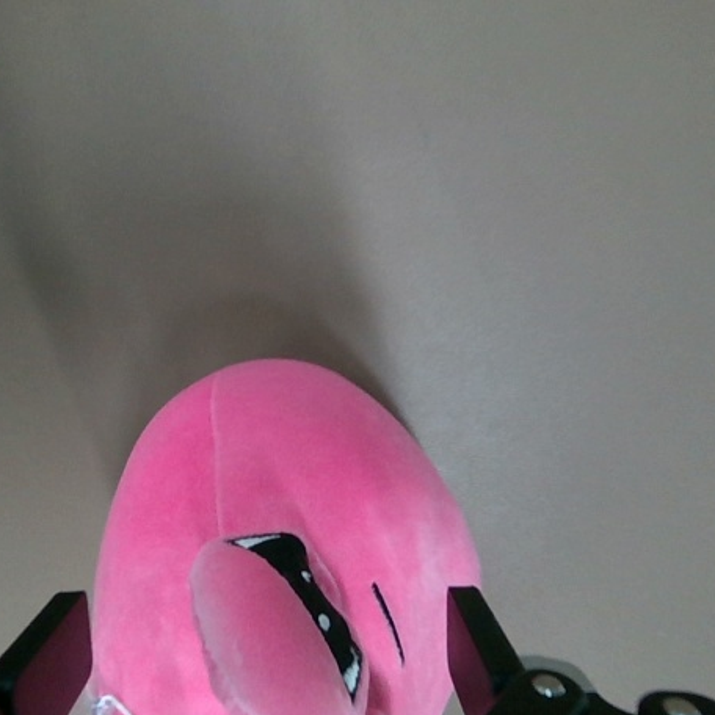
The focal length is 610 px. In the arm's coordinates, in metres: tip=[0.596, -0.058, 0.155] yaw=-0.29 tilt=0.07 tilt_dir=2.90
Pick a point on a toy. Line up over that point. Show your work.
Toy: at (275, 471)
Going straight down, the gripper lands at: (269, 599)
Gap right in the image ≈ -0.003 m
Gap up in the image ≈ 0.025 m
Image right, in the arm's axes = (cos(yaw), sin(yaw)) = (cos(-0.29), sin(-0.29)) = (0.958, -0.286)
Image up, in the arm's axes = (-sin(yaw), cos(yaw)) = (0.286, 0.958)
Move = gap right * image right + gap up * image up = -0.003 * (0.958, -0.286) + 0.025 * (0.286, 0.958) = (0.004, 0.025) m
New position = tip + move = (0.596, -0.058) + (0.004, 0.025) = (0.600, -0.033) m
Length of the move = sqrt(0.004^2 + 0.025^2) = 0.025 m
Lined up before the move (within 0.02 m)? 0.025 >= 0.02, so no
